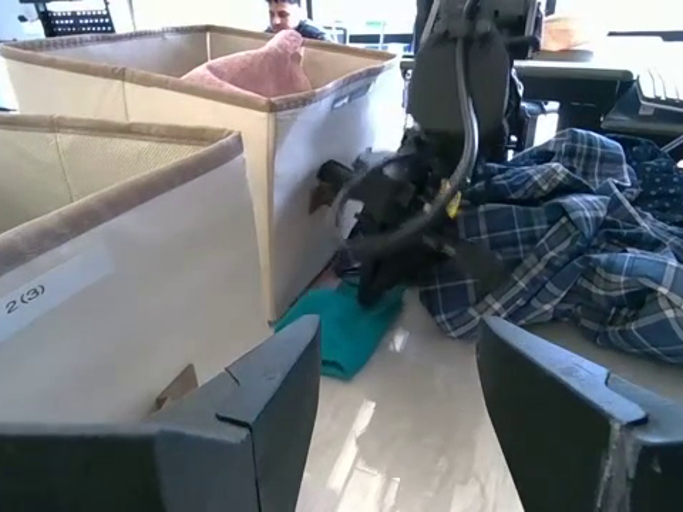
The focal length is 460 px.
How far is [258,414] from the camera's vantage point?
0.063m

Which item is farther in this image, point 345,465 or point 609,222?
point 609,222

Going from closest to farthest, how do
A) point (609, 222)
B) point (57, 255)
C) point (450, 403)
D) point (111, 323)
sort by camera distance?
point (57, 255) → point (111, 323) → point (450, 403) → point (609, 222)

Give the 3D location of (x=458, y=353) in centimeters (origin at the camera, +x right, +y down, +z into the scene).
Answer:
(10.2, 8.5, 39.9)

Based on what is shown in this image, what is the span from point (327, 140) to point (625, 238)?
28.5 cm

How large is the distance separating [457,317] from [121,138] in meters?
0.294

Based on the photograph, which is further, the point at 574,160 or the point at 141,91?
the point at 574,160

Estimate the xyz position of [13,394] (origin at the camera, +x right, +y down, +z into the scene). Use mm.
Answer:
(-102, 43, 143)

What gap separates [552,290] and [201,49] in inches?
22.63

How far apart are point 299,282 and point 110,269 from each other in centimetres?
29.3

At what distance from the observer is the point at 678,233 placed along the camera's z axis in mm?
427

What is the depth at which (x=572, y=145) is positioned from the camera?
1.578 feet

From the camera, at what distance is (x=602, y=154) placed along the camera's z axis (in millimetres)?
474

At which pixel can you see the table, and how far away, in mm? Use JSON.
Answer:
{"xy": [407, 427], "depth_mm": 330}

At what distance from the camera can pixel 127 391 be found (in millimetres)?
195

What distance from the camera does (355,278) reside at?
1.585ft

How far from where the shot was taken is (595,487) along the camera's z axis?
0.200ft

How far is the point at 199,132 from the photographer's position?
254mm
